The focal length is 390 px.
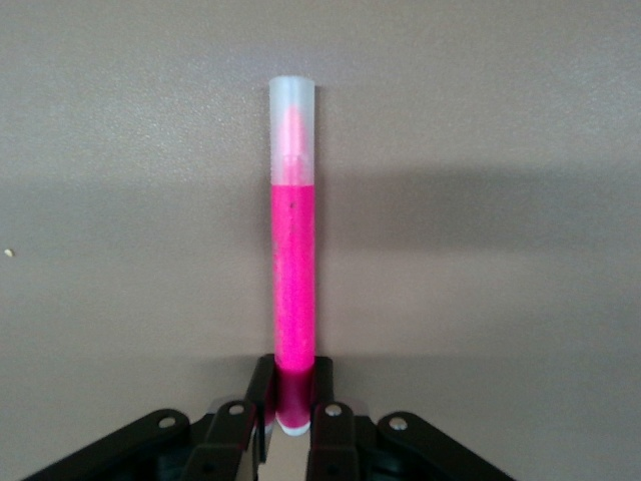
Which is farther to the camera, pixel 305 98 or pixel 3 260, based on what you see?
pixel 3 260

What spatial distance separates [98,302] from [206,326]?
4.6cm

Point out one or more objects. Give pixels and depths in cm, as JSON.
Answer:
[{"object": "pen", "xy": [294, 271], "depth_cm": 13.6}]

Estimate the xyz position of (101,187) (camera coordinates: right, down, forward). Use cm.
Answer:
(-8.6, -2.1, 15.0)

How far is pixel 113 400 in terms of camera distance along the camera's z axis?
0.168m

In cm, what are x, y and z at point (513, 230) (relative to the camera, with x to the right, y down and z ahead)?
(7.1, -0.4, 14.5)

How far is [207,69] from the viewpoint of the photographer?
139 millimetres

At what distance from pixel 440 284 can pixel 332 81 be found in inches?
3.37

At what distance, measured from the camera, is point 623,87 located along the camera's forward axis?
0.133m

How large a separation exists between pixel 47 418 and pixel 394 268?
0.547ft

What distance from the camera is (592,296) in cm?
14.8

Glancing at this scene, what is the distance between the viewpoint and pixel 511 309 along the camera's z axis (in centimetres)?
15.0

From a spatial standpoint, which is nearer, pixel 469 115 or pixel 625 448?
pixel 469 115

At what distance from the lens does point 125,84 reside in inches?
5.57

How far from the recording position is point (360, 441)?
0.110 metres

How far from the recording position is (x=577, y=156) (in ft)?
0.454

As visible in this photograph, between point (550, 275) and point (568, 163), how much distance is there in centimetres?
4.2
